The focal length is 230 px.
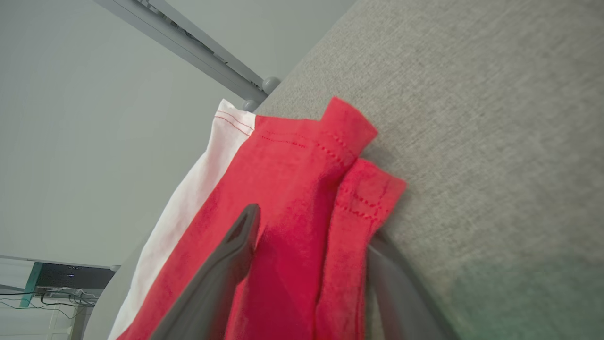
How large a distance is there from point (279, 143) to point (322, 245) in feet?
0.258

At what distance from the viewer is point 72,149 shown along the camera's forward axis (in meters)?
0.513

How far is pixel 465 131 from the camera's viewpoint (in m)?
0.081

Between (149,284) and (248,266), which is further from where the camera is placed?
(149,284)

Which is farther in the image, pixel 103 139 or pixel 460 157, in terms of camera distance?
pixel 103 139

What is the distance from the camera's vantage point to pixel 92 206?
658 millimetres

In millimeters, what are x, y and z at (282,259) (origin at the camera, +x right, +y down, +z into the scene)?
(-7, 27, 90)

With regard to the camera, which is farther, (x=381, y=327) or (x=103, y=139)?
(x=103, y=139)

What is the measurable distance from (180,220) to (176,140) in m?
0.477

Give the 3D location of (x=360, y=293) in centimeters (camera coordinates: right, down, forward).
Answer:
(2.0, 3.6, 8.0)

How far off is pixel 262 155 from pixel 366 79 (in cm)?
7.6

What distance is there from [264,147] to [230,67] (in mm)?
398

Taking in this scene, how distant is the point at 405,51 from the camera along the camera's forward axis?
4.46 inches

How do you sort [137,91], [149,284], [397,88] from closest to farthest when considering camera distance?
1. [397,88]
2. [149,284]
3. [137,91]

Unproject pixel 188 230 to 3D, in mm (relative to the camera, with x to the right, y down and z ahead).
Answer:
(-76, 28, 155)

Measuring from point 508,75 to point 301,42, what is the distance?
440 mm

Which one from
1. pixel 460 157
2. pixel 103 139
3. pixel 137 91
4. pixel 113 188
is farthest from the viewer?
pixel 113 188

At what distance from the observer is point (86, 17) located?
0.349m

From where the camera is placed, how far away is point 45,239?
0.719m

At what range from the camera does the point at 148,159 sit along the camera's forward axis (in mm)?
581

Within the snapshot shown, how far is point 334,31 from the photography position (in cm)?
17.8

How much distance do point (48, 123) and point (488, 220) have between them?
0.713 metres

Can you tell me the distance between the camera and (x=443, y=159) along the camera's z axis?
8.3 cm
